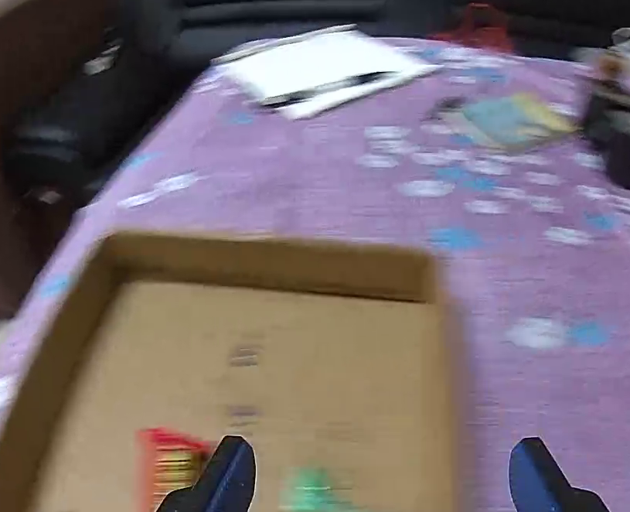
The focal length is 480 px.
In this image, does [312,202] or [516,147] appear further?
[516,147]

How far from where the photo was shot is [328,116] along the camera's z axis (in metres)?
0.439

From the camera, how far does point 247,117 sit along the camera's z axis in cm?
44.2

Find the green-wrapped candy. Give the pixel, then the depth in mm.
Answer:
(312, 493), 188 mm

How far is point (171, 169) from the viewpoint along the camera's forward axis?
37.9cm

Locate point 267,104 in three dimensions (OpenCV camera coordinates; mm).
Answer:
(-50, -151, 458)

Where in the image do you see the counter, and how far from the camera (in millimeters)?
(583,265), 280 millimeters

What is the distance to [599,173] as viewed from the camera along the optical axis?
36.3 cm

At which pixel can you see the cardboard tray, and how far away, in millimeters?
(444, 373), 202 millimeters

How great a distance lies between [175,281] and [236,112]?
8.94 inches

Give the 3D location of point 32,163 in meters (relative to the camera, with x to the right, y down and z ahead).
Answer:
(-0.745, -0.261, 1.073)

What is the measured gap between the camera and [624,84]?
376 millimetres

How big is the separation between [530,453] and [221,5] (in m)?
1.472

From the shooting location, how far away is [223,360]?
0.243 m

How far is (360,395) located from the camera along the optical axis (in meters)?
0.224

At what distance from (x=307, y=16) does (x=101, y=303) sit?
1.230m

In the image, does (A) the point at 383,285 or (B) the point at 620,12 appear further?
(B) the point at 620,12

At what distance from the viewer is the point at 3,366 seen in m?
0.244

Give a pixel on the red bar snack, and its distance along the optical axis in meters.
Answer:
(169, 459), 0.185 meters

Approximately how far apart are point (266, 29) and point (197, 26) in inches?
8.86

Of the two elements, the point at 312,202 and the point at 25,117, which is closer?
the point at 312,202
